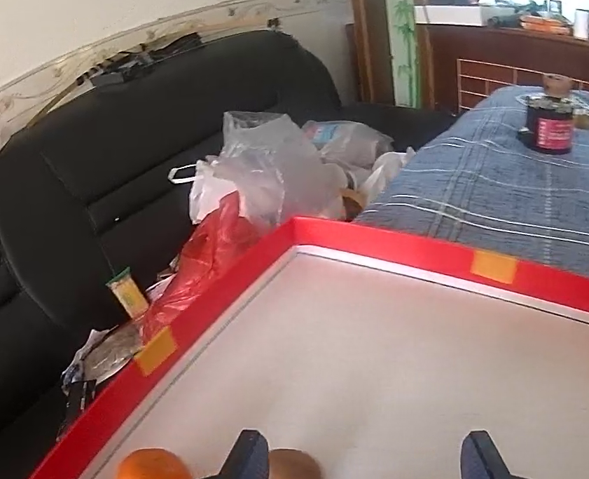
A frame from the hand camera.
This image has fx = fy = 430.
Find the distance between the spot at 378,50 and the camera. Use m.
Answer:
1.44
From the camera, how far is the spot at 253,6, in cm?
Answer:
132
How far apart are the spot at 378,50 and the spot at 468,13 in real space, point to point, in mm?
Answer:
469
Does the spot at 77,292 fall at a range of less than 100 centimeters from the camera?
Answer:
yep
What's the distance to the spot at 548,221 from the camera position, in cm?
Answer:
30
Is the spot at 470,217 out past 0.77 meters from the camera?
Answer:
nope
